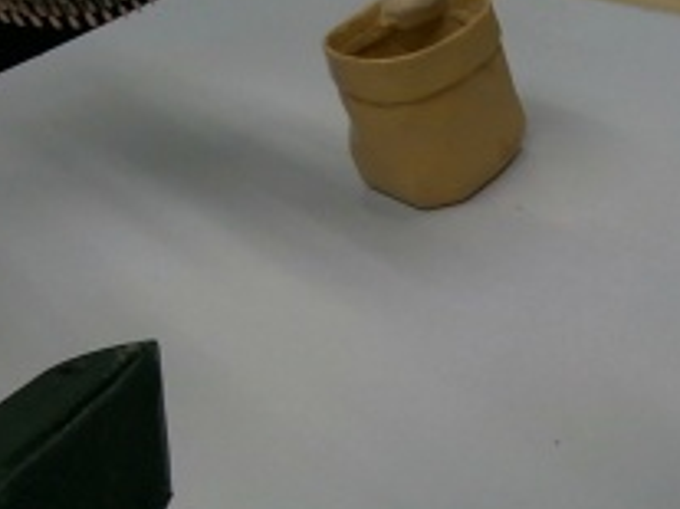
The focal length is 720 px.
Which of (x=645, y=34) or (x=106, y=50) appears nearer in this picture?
(x=645, y=34)

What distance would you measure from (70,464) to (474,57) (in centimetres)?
26.2

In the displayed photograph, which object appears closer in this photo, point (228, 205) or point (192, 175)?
point (228, 205)

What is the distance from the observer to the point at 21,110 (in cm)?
54.3

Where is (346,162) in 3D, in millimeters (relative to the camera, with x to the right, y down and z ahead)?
(5, -48, 388)

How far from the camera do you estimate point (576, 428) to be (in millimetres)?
226

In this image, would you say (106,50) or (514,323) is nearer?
(514,323)

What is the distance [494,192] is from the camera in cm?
33.5

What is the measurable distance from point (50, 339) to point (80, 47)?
1.136 feet

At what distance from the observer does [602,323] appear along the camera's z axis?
0.842ft

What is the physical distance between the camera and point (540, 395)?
241 mm

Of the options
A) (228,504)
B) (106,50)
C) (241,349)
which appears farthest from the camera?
(106,50)

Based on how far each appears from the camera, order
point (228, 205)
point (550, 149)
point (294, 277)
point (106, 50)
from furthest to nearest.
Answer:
point (106, 50) > point (228, 205) > point (550, 149) > point (294, 277)

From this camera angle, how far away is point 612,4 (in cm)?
44.9

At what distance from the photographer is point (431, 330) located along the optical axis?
27.9 centimetres

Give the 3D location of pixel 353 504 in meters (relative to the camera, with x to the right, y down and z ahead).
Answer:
(0.004, 0.082, 0.230)

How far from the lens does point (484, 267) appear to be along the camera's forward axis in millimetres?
298

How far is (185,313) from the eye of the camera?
327 millimetres

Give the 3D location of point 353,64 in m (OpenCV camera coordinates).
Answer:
(0.006, -0.077, 0.299)

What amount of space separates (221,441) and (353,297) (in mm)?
81

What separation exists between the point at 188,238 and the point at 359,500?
0.608ft

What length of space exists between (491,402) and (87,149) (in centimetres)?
32.9

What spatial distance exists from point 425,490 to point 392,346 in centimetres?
6.7
